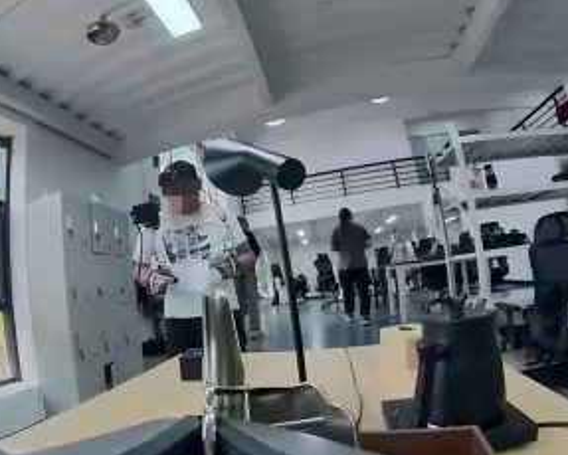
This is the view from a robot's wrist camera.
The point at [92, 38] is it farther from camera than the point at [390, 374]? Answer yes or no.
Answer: Yes.
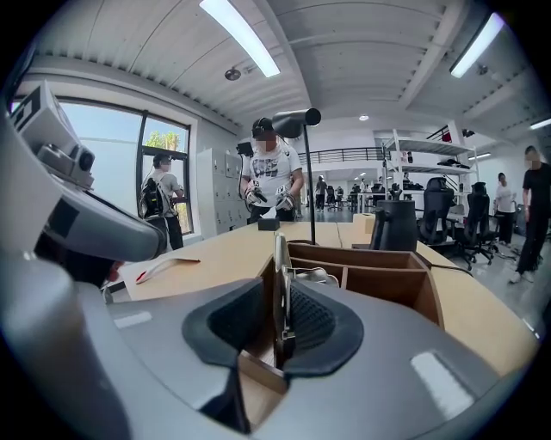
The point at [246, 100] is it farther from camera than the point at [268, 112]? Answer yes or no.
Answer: No.
